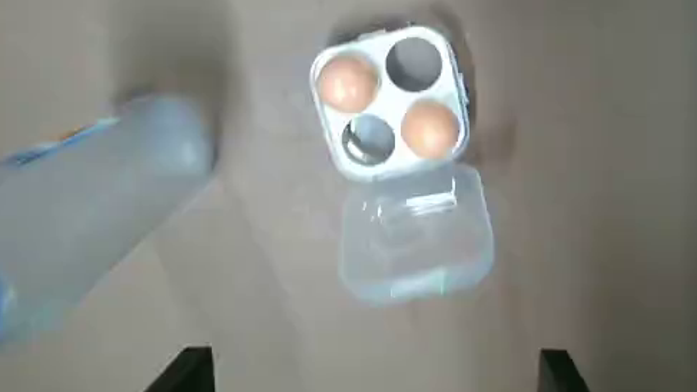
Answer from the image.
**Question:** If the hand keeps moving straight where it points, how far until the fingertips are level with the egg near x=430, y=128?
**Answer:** approximately 247 millimeters

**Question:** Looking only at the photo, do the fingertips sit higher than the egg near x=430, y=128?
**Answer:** no

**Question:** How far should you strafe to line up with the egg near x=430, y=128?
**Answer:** 19 millimeters to the right

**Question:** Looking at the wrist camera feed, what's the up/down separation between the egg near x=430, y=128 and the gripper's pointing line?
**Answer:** 55 millimeters up

